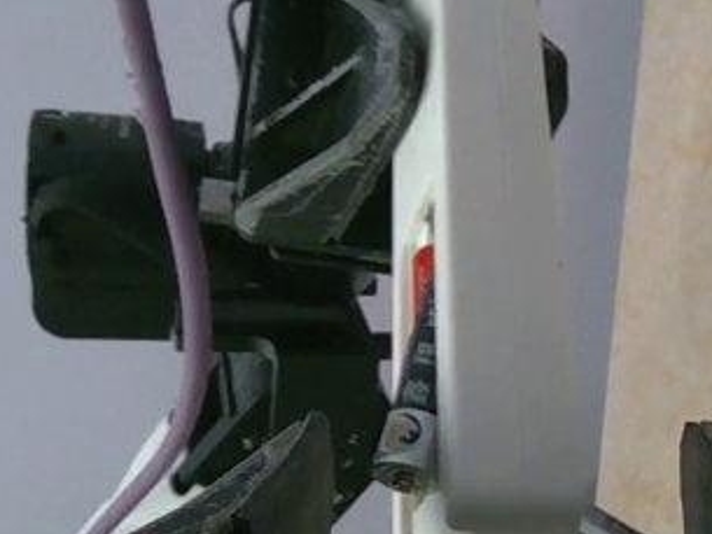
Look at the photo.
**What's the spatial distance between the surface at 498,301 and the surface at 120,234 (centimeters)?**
Just about 20.4 centimeters.

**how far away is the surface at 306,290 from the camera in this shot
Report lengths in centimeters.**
Roughly 36.0 centimeters.

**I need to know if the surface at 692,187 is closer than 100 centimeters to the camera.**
yep

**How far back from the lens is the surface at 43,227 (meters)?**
0.326 meters.

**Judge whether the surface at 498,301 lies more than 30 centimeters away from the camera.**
nope

